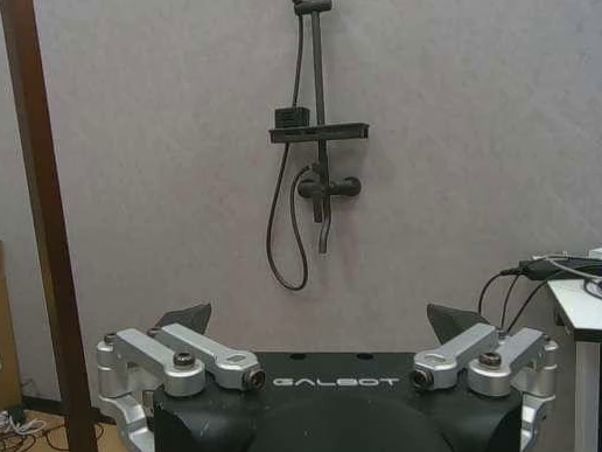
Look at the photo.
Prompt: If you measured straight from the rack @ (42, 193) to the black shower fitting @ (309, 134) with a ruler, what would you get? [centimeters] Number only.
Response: 74.0

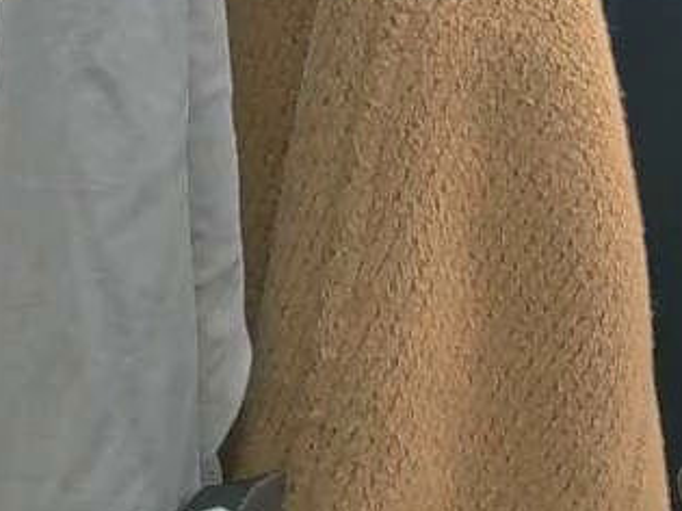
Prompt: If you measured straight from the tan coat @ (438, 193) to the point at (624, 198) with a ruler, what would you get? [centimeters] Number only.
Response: 5.3

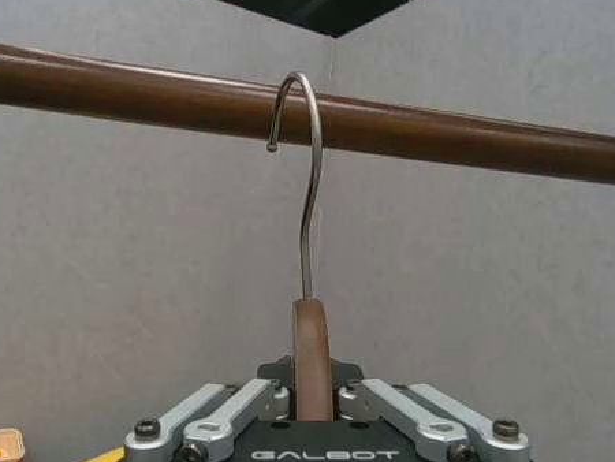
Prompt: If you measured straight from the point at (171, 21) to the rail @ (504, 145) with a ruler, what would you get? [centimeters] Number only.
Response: 132.4

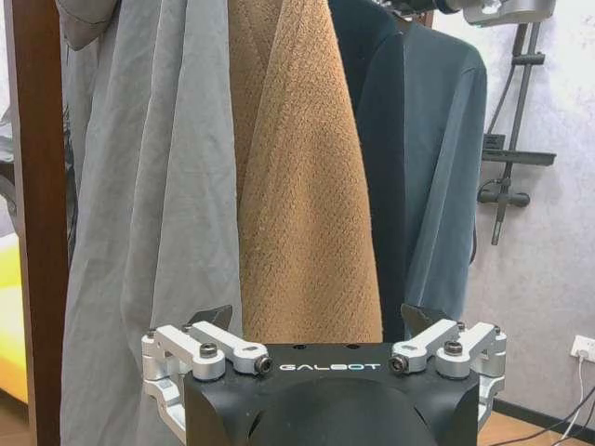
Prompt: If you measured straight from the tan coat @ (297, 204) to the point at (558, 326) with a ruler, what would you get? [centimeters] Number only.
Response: 165.8

